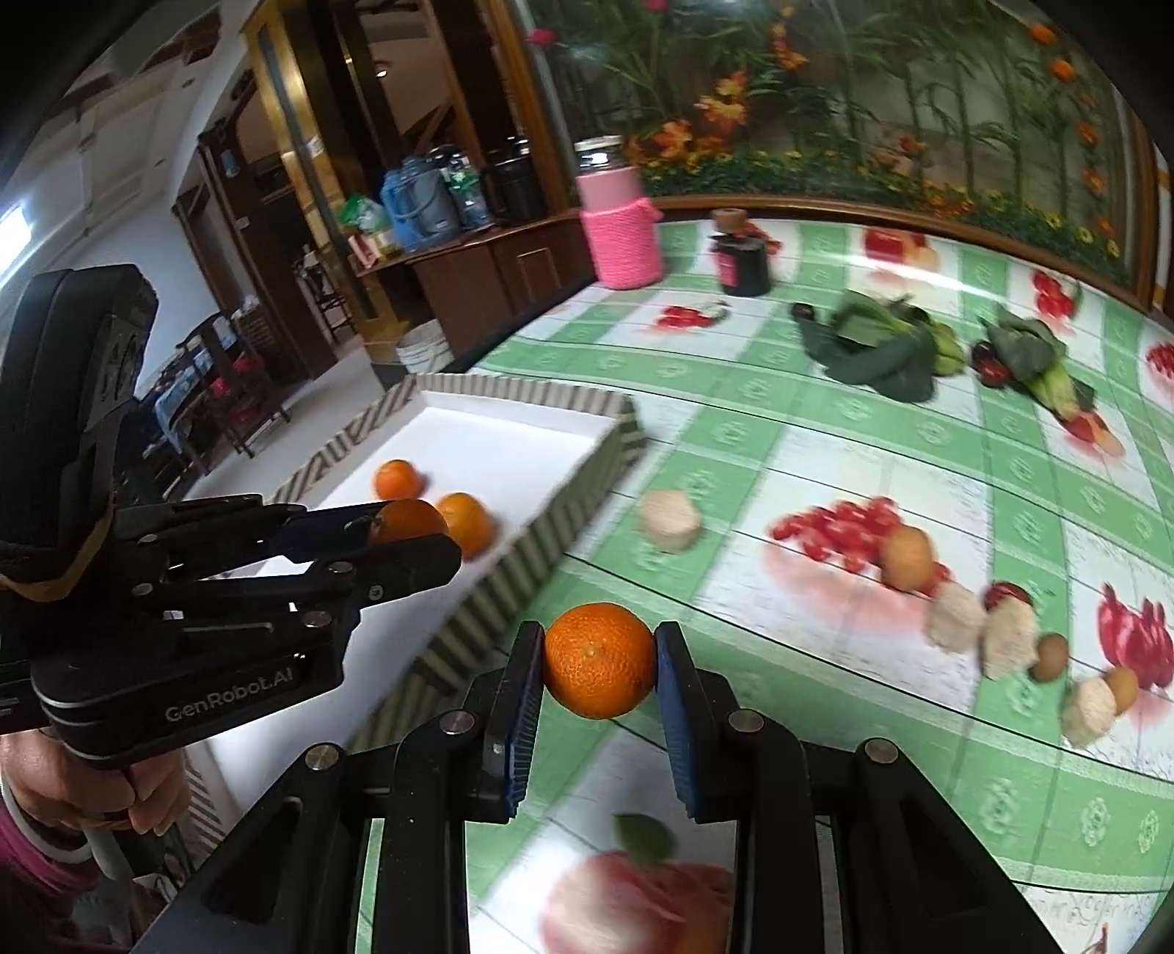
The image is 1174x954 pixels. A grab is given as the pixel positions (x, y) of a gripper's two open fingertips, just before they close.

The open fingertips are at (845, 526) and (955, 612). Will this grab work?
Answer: No

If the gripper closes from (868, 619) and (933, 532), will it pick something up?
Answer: Yes

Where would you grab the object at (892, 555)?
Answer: [[842, 574], [954, 565]]

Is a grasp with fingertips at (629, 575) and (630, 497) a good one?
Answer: No

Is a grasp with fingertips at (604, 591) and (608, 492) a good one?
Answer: No

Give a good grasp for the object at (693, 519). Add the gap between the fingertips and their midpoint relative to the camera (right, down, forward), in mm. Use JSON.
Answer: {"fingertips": [[622, 534], [721, 521]], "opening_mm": 49, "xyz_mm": [40, 3, 219]}

